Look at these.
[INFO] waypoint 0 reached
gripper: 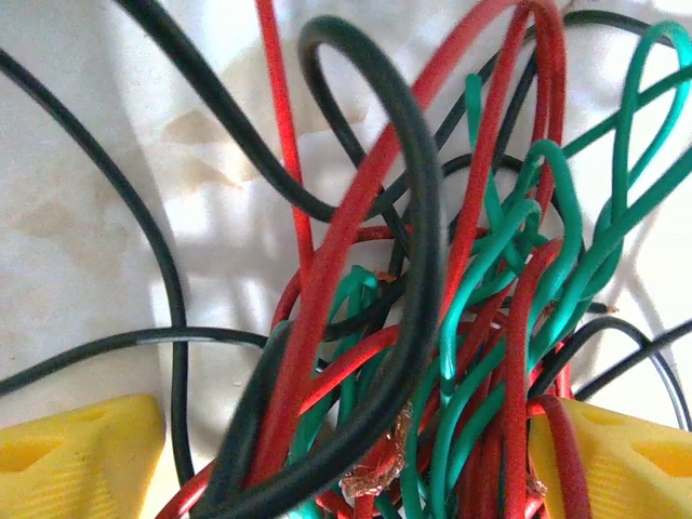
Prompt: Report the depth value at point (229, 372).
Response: approximately 0.098 m

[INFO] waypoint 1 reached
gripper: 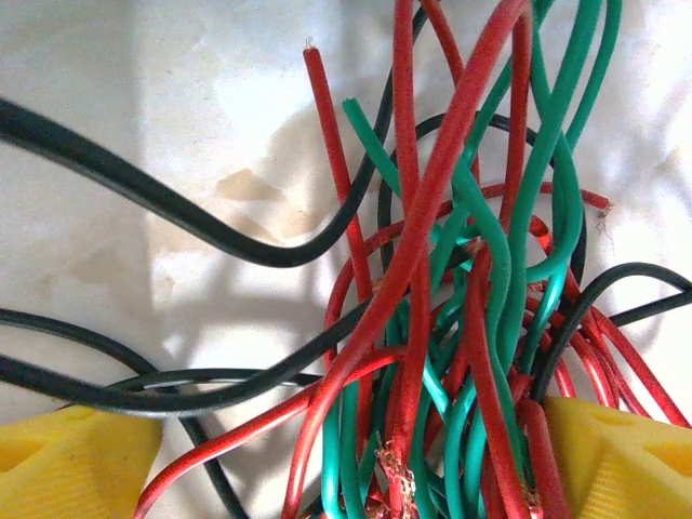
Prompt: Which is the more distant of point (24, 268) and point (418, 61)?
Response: point (418, 61)

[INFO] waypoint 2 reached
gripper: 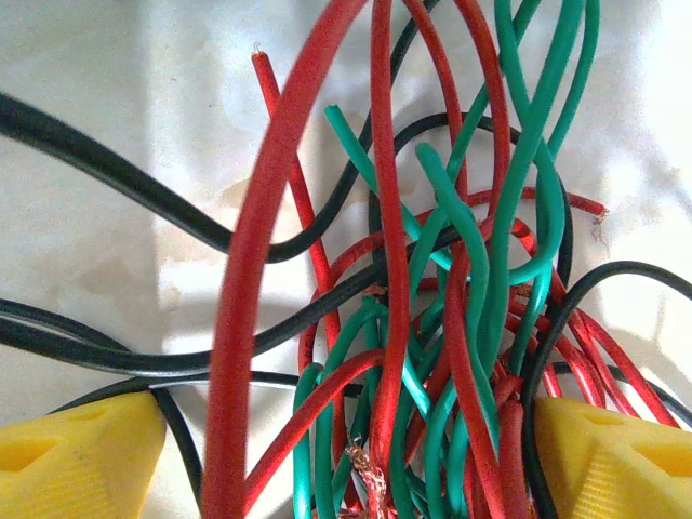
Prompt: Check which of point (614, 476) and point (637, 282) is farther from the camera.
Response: point (637, 282)

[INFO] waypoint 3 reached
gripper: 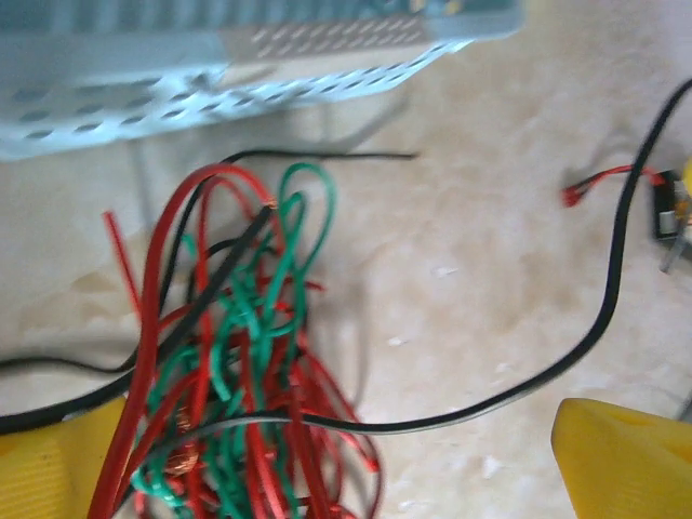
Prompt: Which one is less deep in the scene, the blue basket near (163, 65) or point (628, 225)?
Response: the blue basket near (163, 65)

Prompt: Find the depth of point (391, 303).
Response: approximately 0.225 m

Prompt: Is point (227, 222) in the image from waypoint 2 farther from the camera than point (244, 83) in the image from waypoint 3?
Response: no

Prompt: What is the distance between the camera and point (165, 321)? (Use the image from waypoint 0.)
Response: approximately 0.095 m

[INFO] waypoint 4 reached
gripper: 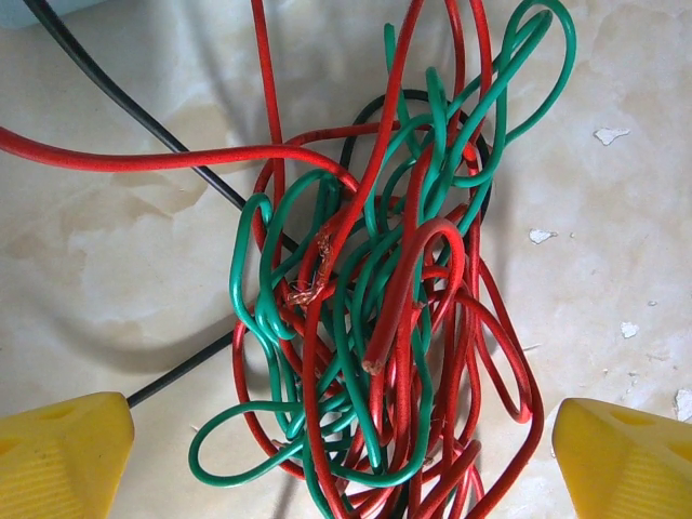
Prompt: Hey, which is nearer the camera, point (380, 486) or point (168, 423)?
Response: point (380, 486)

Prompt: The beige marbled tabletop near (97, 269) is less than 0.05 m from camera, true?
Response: no

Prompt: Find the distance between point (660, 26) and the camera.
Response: approximately 0.176 m

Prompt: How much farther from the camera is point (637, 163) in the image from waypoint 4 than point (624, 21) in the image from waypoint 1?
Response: 0.046 m

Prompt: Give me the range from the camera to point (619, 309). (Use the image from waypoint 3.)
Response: approximately 0.338 m

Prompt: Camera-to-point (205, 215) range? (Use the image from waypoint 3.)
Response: approximately 0.177 m

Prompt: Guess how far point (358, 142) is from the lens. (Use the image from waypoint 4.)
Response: approximately 0.145 m

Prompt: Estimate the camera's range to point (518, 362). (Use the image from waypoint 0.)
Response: approximately 0.075 m

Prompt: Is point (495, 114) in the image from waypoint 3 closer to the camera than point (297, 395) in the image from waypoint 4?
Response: no

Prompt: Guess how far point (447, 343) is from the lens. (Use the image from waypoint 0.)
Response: approximately 0.086 m

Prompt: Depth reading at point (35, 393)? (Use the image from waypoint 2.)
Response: approximately 0.090 m

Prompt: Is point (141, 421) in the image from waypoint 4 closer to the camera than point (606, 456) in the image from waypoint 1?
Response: no

